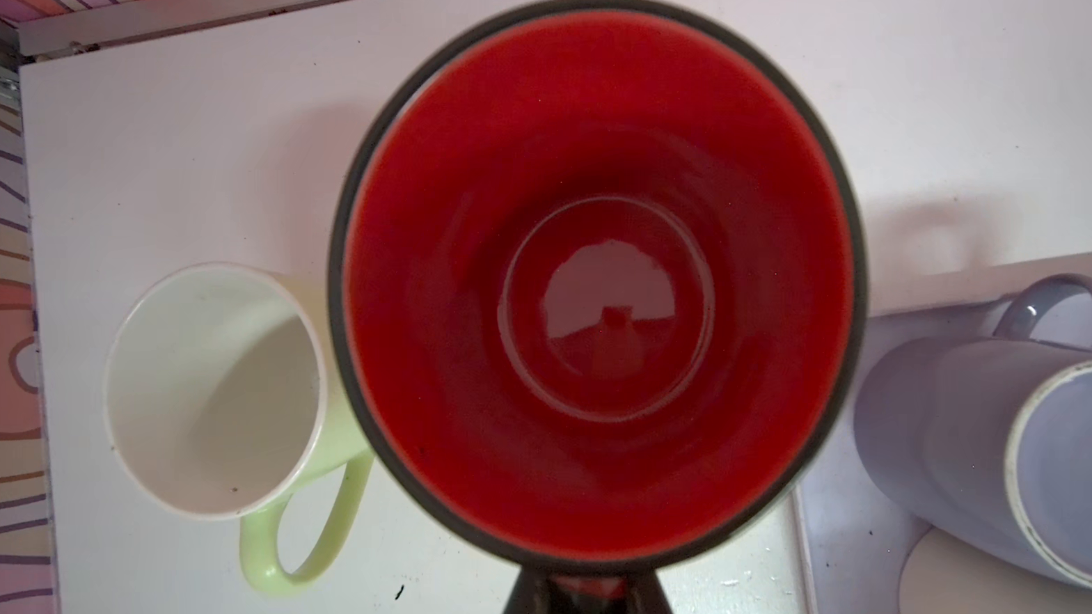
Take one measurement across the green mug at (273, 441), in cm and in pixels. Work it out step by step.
Actual size ~ 11.6 cm
Edge pixels: (130, 312), (355, 515)
Apparent size = sqrt((355 - 130)**2 + (515 - 312)**2) = 303 px
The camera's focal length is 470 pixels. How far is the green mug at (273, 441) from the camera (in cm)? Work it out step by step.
Depth = focal length * actual size / apparent size = 470 * 11.6 / 303 = 18.0 cm
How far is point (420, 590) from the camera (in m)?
0.26
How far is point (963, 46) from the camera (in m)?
0.26
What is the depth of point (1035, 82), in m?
0.26
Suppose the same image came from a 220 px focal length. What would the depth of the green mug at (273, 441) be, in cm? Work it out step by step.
Depth = focal length * actual size / apparent size = 220 * 11.6 / 303 = 8.4 cm
